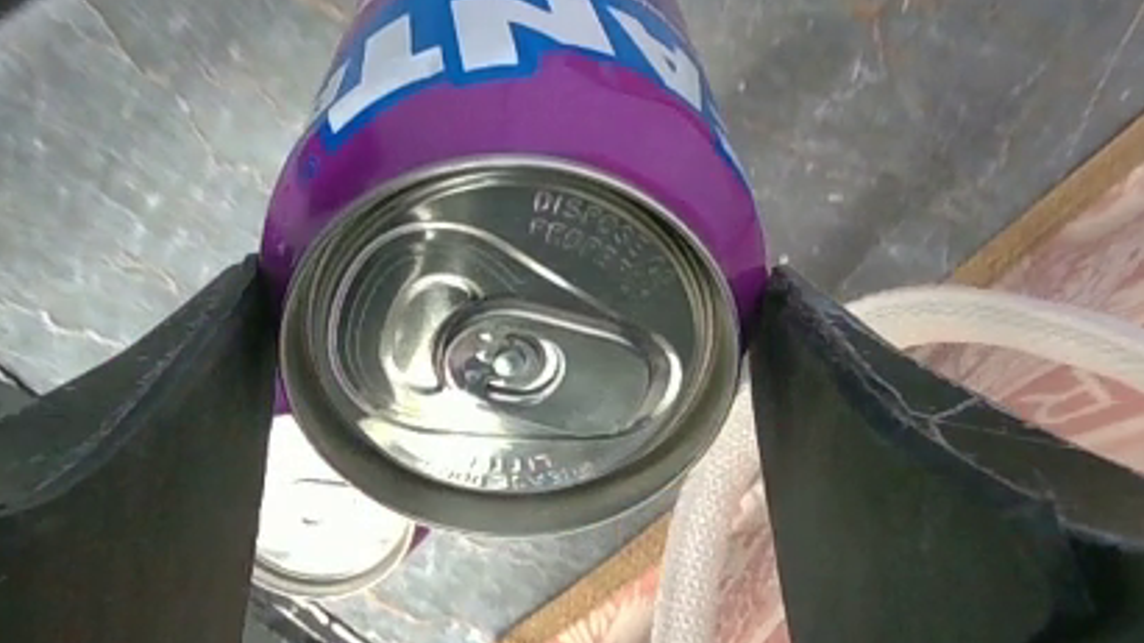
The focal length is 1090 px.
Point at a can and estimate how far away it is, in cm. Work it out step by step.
Location: (516, 249)
Endpoints: (290, 153), (765, 283)
Size in pixels = √((765 - 290)² + (283 - 153)²) = 492 px
Real size ≈ 6.0 cm
Depth = focal length × real size / size in pixels = 1090 × 6.0 / 492 = 13.3 cm
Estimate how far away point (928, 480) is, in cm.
8.3
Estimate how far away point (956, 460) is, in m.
0.084
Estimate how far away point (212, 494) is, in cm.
11.0
